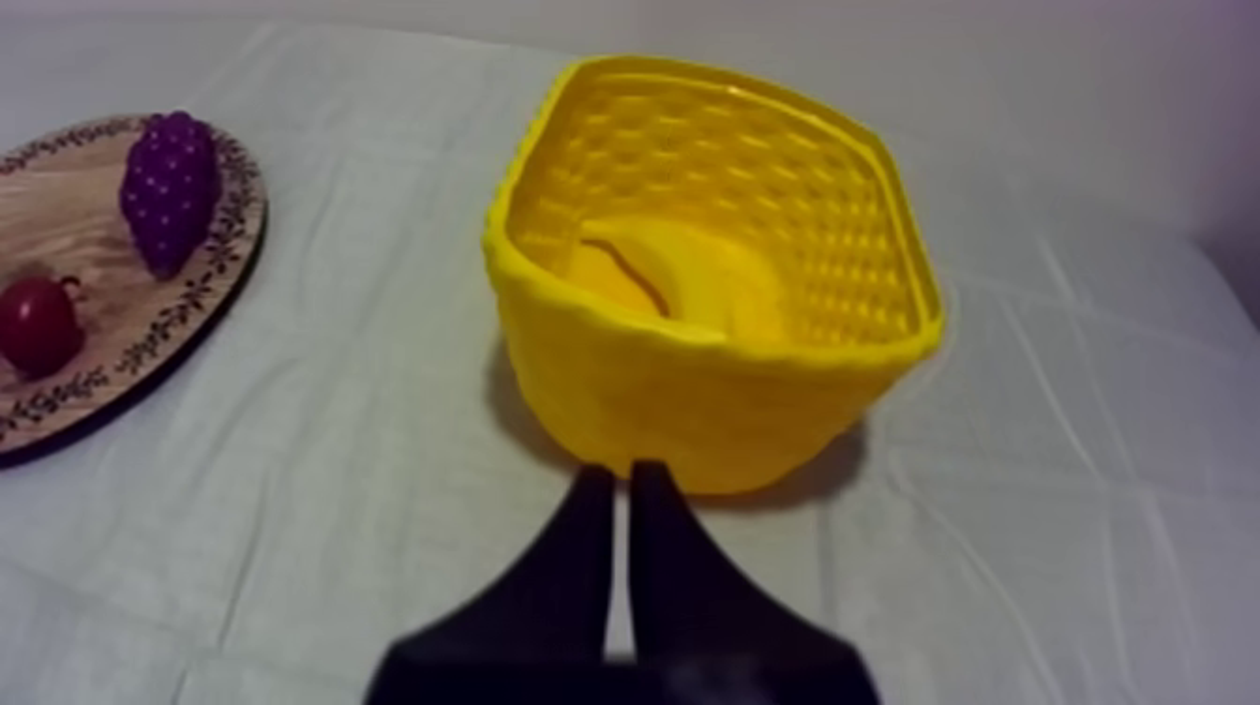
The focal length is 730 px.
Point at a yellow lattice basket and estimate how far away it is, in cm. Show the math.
Location: (711, 377)
Edge pixels: (490, 210), (924, 355)
Size in the image = sqrt((924 - 490)^2 + (355 - 210)^2) = 458 px
Physical size: about 16.4 cm
Depth = focal length * physical size / size in the image = 730 * 16.4 / 458 = 26.1 cm
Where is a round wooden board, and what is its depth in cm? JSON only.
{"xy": [147, 317], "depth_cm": 30.8}
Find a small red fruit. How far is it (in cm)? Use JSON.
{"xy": [42, 334], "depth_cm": 26.0}
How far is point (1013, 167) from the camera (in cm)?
63.6
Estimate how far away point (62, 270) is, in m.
0.323
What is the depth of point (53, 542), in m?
0.226
